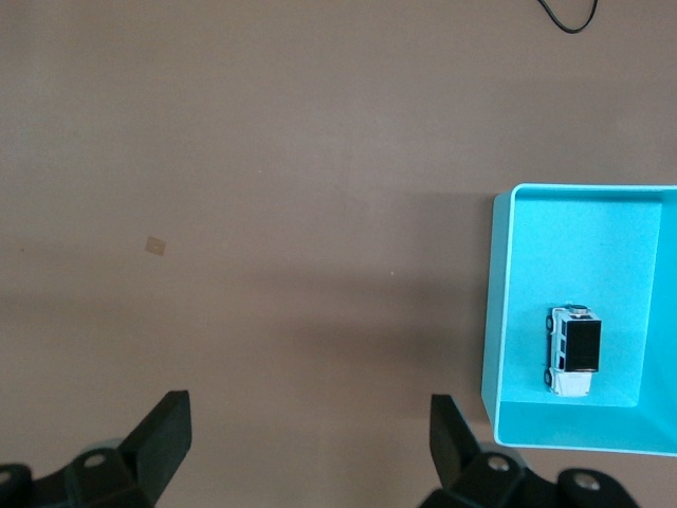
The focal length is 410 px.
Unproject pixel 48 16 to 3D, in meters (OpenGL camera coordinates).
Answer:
(-0.415, 0.339, -0.576)

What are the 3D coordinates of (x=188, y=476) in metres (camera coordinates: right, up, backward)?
(-0.244, -0.355, -0.651)

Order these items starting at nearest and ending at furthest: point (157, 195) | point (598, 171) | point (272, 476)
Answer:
point (598, 171)
point (157, 195)
point (272, 476)

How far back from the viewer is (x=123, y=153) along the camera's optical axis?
592 millimetres

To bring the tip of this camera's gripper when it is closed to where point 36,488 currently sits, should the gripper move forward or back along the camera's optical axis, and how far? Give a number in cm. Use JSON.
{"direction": "back", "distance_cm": 6.0}

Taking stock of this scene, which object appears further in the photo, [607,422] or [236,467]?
[236,467]

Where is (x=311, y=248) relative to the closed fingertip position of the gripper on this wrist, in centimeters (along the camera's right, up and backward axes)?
(-3.2, 7.0, -42.5)

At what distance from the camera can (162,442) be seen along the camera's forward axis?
12.6cm

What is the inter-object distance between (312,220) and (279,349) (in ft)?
0.654

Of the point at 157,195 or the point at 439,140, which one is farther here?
the point at 157,195

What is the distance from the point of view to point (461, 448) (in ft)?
0.375

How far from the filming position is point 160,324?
0.622 metres

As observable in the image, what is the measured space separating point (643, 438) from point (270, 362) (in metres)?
0.504

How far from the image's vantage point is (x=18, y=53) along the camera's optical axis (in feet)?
1.921

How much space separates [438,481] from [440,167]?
1.536 feet

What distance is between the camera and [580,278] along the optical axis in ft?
1.862

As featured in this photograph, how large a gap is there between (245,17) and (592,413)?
731mm

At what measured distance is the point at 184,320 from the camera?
2.027 feet

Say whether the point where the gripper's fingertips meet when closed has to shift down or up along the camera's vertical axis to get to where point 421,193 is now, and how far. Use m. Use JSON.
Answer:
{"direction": "up", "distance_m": 0.146}

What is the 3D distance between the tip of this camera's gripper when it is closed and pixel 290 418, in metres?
0.503

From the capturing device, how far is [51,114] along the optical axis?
0.593m

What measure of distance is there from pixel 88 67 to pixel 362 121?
0.401 metres

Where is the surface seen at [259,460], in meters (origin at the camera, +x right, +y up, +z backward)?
(-0.128, -0.322, -0.638)

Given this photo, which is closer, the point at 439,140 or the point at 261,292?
the point at 439,140

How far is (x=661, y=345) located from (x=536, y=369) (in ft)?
0.530

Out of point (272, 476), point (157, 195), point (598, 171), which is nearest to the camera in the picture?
point (598, 171)

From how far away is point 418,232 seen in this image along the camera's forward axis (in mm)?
575
